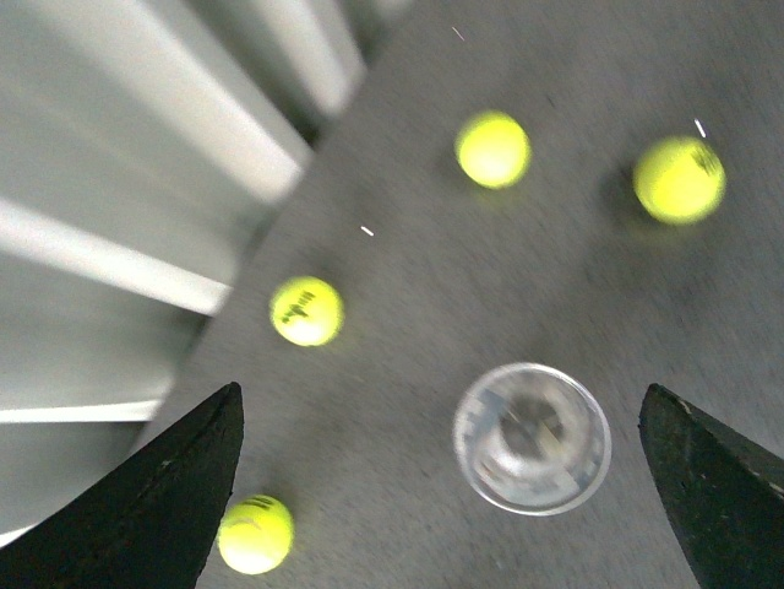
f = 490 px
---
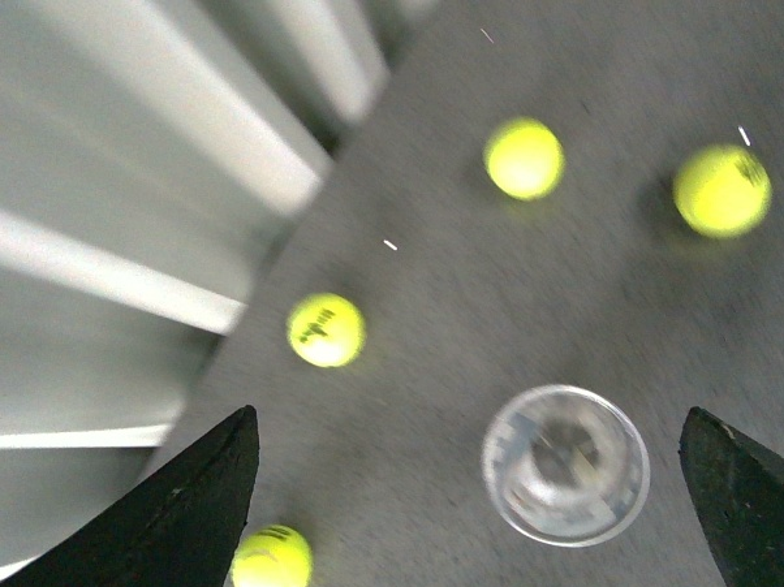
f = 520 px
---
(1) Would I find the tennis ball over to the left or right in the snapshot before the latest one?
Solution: right
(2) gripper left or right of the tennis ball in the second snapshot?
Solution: left
